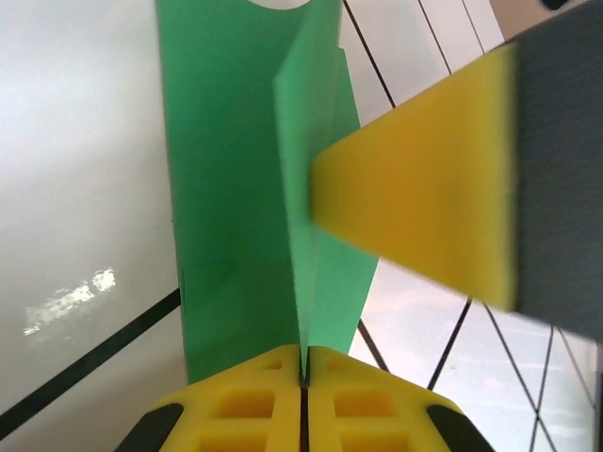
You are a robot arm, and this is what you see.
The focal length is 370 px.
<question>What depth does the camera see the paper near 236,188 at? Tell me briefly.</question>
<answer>Depth: 4.5 in.</answer>
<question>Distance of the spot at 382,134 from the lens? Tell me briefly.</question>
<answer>Looks like 2.4 in.</answer>
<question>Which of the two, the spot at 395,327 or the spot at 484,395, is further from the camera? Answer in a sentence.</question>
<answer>The spot at 484,395 is further away.</answer>
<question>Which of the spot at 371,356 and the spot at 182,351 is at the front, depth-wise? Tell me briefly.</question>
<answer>The spot at 182,351.</answer>
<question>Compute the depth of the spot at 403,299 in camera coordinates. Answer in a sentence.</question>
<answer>That's 6.5 in.</answer>
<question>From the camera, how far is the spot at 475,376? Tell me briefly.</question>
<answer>Somewhere near 7.6 in.</answer>
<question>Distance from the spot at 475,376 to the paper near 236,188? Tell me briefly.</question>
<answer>Roughly 6.4 in.</answer>
